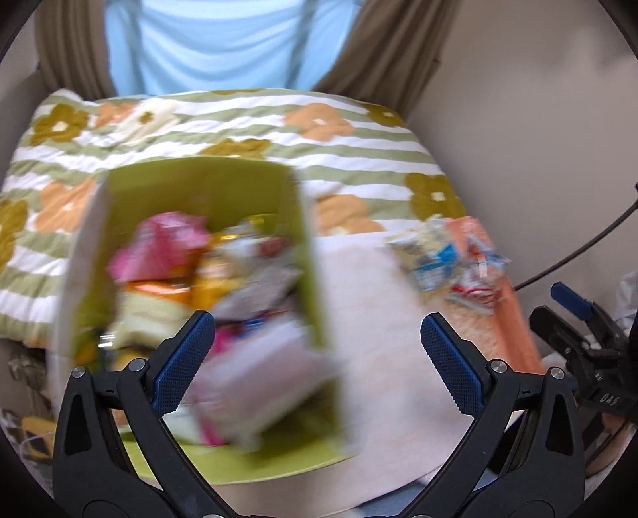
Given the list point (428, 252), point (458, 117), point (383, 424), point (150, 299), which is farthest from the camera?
point (458, 117)

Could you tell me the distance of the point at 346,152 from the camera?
847 millimetres

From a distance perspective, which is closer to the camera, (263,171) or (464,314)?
(263,171)

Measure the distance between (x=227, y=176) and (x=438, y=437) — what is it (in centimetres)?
48.7

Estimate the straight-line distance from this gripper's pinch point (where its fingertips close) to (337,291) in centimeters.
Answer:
23.2

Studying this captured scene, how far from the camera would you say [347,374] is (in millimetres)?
293

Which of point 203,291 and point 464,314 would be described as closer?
point 203,291

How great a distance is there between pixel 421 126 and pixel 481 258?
1.08 m

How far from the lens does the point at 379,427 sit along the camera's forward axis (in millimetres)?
257

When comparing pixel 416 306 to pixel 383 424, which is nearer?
pixel 383 424

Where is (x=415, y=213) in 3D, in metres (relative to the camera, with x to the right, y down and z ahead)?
(0.318, -0.103, 0.760)

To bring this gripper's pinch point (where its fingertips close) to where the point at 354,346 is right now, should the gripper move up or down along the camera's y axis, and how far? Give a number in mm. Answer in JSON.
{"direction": "down", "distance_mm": 105}

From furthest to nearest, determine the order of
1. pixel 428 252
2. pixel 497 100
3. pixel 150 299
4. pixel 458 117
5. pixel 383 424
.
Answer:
1. pixel 458 117
2. pixel 497 100
3. pixel 428 252
4. pixel 383 424
5. pixel 150 299

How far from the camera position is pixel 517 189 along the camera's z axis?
0.70 metres

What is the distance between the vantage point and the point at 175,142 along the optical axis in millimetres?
718

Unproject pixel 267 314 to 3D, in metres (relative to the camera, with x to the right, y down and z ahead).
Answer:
(-0.048, 0.065, 0.220)

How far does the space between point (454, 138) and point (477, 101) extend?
9.15 inches

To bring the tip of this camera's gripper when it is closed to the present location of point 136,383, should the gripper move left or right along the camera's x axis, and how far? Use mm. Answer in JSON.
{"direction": "left", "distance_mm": 54}

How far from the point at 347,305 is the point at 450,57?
53.12 inches

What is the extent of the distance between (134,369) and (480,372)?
11.8 cm

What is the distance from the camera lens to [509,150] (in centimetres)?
70.8

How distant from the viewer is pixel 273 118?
2.901 ft

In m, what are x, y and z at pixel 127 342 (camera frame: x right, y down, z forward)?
(-0.196, 0.100, 0.179)

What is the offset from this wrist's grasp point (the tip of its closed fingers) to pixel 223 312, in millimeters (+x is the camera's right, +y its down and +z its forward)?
(-85, 26, 71)

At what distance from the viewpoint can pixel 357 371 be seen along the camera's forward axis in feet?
0.98

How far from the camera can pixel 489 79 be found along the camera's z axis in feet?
2.29

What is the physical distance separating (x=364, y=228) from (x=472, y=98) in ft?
2.87
